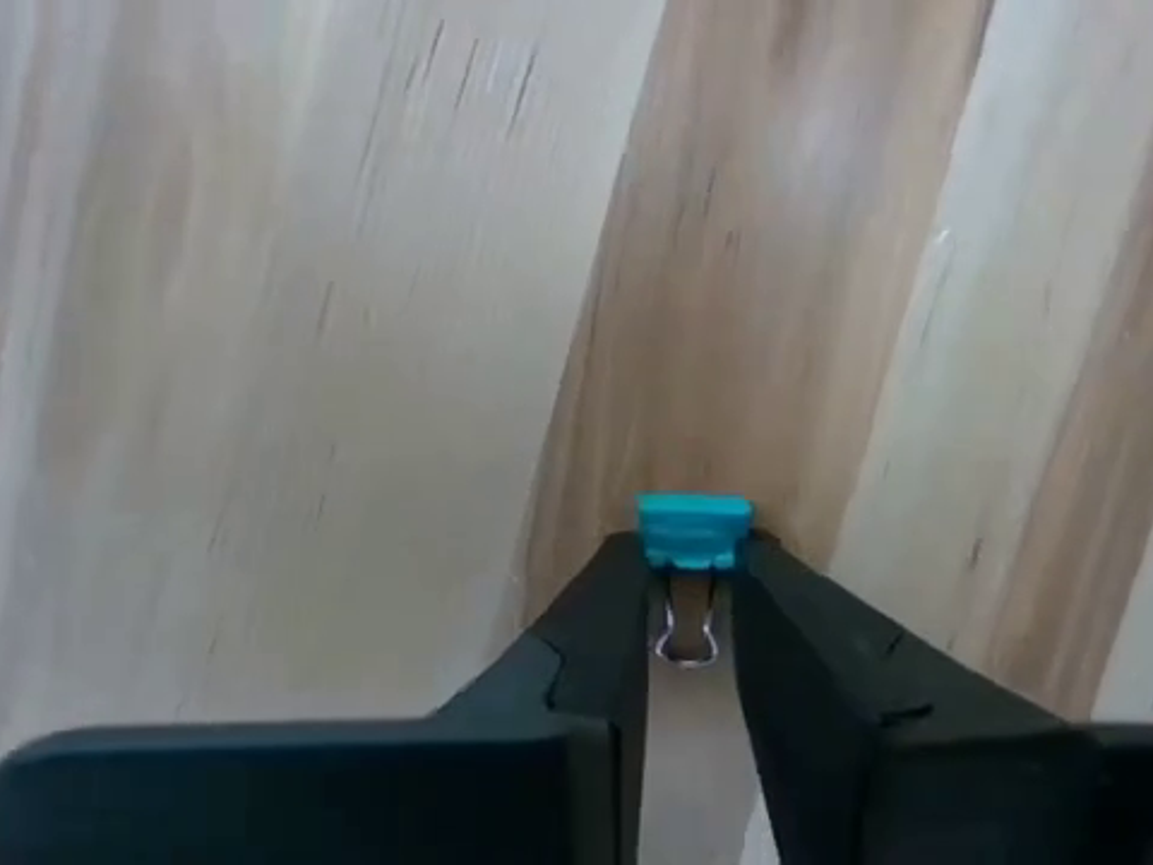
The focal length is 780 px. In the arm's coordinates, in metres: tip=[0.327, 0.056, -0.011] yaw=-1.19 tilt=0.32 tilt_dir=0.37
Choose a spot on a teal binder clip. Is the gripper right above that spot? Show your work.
Teal binder clip: pixel (693, 527)
Spot straight below the gripper: (706, 574)
Gap right in the image ≈ -0.002 m
Gap up in the image ≈ 0.007 m
Image right, in the arm's axes = (cos(yaw), sin(yaw)) = (cos(-1.19), sin(-1.19)) = (0.372, -0.928)
Image up, in the arm's axes = (-sin(yaw), cos(yaw)) = (0.928, 0.372)
Move = gap right * image right + gap up * image up = -0.002 * (0.372, -0.928) + 0.007 * (0.928, 0.372) = (0.006, 0.004) m
New position = tip + move = (0.327, 0.056) + (0.006, 0.004) = (0.333, 0.060) m
Length of the move = sqrt(0.006^2 + 0.004^2) = 0.007 m
Lined up (within 0.02 m)? 0.007 < 0.02, so yes
